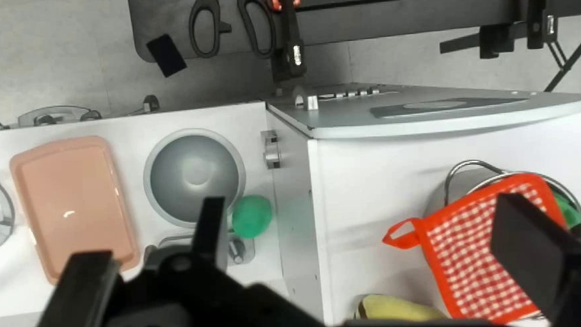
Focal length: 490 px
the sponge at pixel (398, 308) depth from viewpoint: 0.413 meters
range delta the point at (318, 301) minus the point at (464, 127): 0.085 meters
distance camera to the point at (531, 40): 0.516 meters
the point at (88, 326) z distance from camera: 0.091 meters
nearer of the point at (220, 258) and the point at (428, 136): the point at (220, 258)
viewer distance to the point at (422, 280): 0.449 meters
